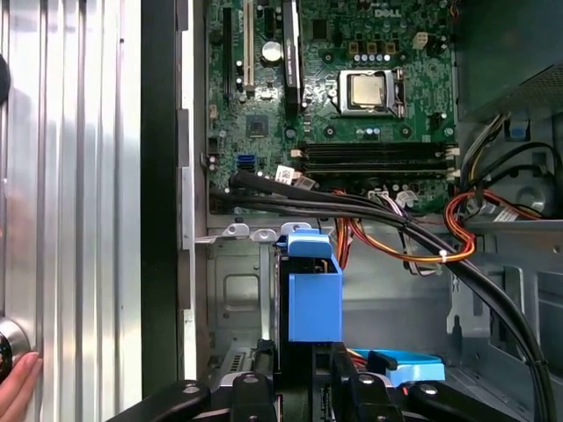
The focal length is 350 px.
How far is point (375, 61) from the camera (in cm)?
34.2
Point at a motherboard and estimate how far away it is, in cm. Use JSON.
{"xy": [331, 96], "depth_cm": 34.1}
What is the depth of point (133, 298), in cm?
34.8
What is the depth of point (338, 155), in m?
0.328
